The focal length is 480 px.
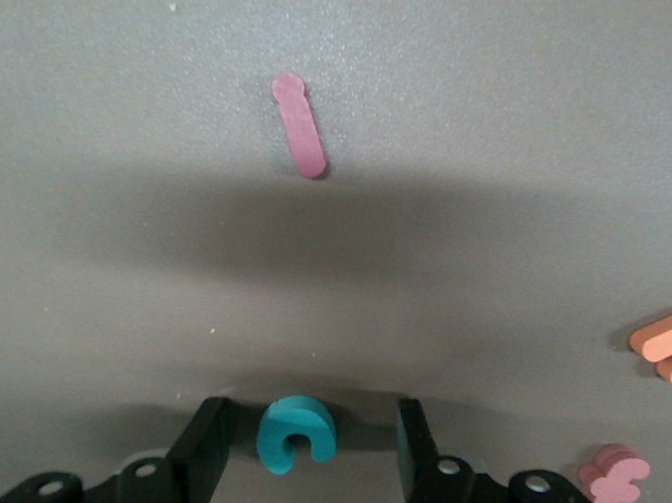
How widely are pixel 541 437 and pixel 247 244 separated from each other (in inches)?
4.59

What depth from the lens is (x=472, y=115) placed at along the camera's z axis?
134 millimetres

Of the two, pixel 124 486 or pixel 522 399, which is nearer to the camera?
pixel 124 486

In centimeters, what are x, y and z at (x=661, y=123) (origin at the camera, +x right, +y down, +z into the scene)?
(9.5, -3.7, 13.6)

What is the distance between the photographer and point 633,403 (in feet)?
0.514

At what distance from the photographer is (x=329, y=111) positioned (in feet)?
0.435

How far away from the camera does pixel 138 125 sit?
5.20 inches

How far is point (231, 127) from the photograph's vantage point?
0.436 ft

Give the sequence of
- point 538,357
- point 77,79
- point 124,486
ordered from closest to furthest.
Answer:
point 124,486 < point 77,79 < point 538,357

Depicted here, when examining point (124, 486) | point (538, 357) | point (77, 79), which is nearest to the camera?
point (124, 486)

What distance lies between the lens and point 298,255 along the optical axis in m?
0.142

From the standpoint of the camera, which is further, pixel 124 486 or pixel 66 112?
pixel 66 112

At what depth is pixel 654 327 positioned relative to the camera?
0.487 ft

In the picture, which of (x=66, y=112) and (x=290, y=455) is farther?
(x=290, y=455)

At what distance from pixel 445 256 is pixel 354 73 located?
0.060 meters

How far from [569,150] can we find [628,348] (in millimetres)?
68

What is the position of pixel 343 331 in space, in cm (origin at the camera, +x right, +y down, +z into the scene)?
(0.3, 2.5, 14.8)

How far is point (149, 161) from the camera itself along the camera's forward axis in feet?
0.441

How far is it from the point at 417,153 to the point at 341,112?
0.081ft

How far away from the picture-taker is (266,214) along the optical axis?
13.9 centimetres

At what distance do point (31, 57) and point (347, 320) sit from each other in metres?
0.115

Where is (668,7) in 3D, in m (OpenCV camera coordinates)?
(0.093, -0.068, 0.128)
